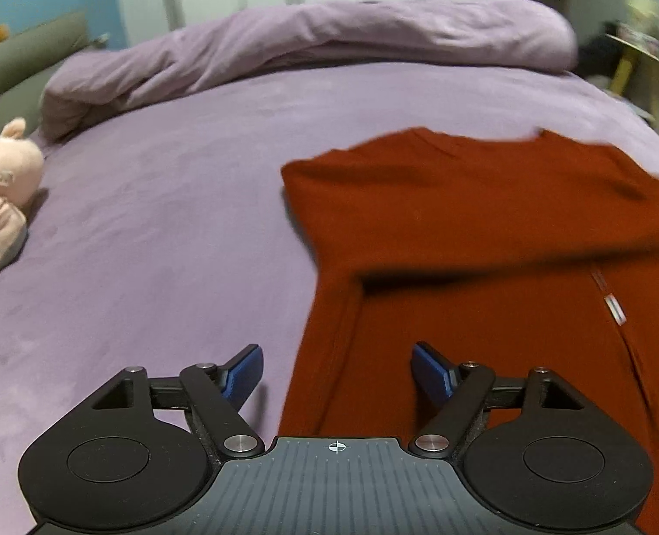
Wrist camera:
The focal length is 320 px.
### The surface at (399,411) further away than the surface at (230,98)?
no

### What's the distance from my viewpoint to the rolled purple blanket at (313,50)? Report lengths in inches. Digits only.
25.2

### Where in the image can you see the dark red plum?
not in the image

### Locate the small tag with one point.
(614,308)

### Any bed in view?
yes

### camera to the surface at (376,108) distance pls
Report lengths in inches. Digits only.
17.0

